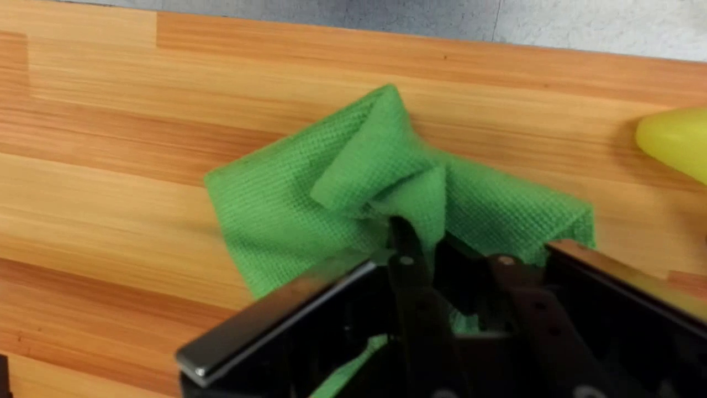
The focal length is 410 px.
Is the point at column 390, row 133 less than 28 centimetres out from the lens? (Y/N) Y.
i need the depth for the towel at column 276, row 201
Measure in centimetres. About 16.6 centimetres.
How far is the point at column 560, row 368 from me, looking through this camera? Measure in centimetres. About 7.4 centimetres.
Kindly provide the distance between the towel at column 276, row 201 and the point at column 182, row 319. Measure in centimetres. About 9.8 centimetres.
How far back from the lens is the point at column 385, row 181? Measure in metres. About 0.151 metres.
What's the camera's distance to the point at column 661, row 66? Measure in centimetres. About 15.0 centimetres.
